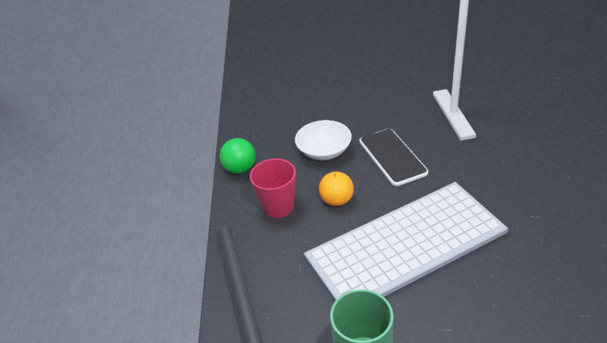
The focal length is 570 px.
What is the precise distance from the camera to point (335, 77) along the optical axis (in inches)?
50.94

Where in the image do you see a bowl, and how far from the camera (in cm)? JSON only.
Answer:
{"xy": [323, 139], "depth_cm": 112.1}

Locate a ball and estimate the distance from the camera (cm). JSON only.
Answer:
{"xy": [237, 156], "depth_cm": 103.2}

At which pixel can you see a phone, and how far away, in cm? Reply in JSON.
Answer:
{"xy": [393, 157], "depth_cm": 105.7}

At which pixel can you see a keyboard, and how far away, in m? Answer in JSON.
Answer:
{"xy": [405, 244], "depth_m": 0.888}

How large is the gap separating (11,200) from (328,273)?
1.890 metres

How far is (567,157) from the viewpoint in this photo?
102.3cm

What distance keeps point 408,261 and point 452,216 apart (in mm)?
121

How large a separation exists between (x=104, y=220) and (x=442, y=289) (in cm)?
163.3

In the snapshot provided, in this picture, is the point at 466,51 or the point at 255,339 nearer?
the point at 255,339

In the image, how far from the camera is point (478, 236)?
0.886 meters

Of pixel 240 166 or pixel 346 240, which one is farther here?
pixel 240 166

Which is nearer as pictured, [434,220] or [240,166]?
[434,220]

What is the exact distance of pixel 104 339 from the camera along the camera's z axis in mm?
1762

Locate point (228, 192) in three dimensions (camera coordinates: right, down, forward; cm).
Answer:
(-13.8, 3.9, 104.1)

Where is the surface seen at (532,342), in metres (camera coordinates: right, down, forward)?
(0.308, 0.231, 0.762)

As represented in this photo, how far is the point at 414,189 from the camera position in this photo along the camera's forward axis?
100.1cm

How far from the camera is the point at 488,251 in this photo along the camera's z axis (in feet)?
2.894

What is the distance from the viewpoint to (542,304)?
2.638 feet

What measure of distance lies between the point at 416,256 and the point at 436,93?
445 millimetres

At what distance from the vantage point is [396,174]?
102.1cm
